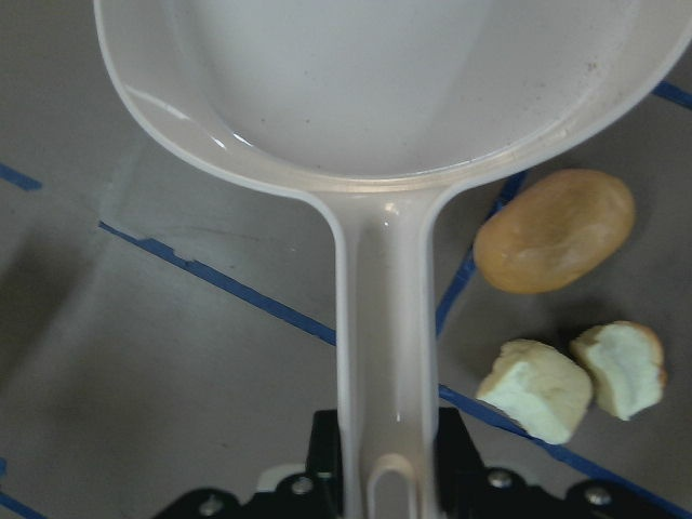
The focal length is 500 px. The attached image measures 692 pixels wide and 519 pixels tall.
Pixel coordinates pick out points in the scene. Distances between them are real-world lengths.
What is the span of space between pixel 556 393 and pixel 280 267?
0.656ft

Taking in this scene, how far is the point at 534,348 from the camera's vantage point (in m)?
0.317

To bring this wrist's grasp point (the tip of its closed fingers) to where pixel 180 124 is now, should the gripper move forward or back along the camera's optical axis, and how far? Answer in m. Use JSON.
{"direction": "forward", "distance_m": 0.033}

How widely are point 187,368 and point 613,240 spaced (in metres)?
0.301

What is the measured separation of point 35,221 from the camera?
380 millimetres

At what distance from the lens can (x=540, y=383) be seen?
1.029 ft

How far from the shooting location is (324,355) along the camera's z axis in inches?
14.25

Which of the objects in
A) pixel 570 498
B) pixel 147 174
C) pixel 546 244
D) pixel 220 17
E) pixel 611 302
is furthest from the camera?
pixel 147 174

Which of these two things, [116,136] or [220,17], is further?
[116,136]

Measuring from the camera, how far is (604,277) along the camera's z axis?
1.103 feet

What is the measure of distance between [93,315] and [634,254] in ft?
1.272

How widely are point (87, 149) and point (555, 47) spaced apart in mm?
323

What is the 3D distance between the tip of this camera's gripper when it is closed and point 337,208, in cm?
7.6

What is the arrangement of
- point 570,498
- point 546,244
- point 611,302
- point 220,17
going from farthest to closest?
point 611,302 > point 546,244 > point 220,17 > point 570,498

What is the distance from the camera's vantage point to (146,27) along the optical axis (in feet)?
0.658

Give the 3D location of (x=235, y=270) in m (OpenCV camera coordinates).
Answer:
(-0.082, 0.008, 0.365)

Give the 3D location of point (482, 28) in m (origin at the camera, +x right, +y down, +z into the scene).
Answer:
(0.057, -0.097, 0.212)

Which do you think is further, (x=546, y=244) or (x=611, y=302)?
(x=611, y=302)

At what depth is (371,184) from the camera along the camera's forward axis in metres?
0.176

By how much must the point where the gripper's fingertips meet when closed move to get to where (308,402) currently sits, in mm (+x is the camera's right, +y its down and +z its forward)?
(-41, 47, 206)

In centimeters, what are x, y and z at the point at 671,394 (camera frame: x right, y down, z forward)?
(21.9, 9.1, 33.9)

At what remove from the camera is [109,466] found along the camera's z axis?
0.389 meters

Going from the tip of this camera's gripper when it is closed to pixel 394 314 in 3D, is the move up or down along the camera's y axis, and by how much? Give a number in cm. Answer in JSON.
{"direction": "up", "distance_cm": 4.1}

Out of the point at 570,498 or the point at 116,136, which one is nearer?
the point at 570,498

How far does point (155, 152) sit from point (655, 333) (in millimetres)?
369

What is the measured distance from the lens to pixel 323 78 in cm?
22.3

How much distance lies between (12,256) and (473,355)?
0.352 m
